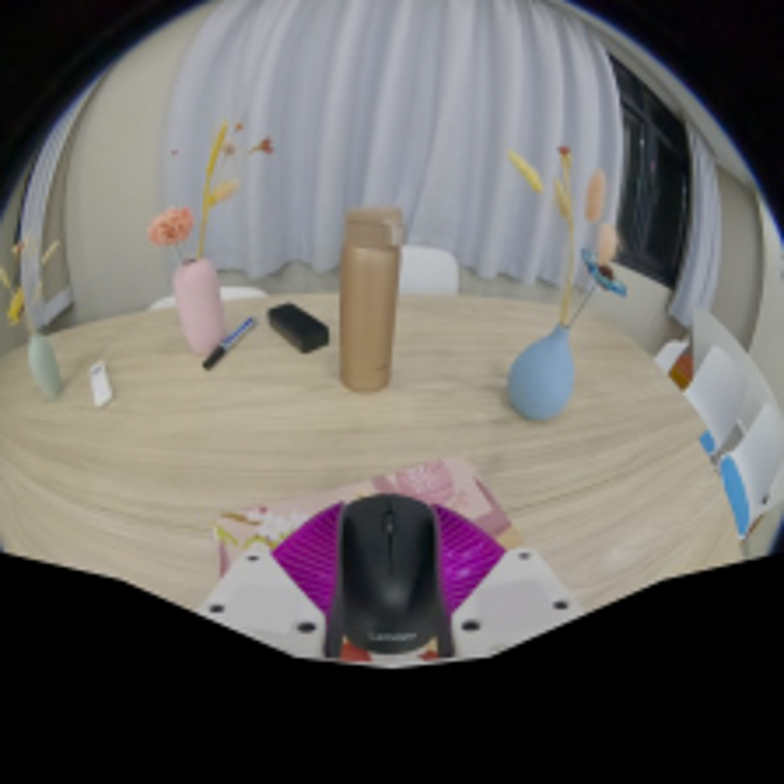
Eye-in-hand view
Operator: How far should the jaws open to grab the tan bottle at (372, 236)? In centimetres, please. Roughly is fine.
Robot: 6 centimetres
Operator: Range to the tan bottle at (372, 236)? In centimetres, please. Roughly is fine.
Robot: 26 centimetres
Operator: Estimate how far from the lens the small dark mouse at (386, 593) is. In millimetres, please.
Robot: 102 millimetres
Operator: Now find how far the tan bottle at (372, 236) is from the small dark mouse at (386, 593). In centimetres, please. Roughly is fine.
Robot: 27 centimetres
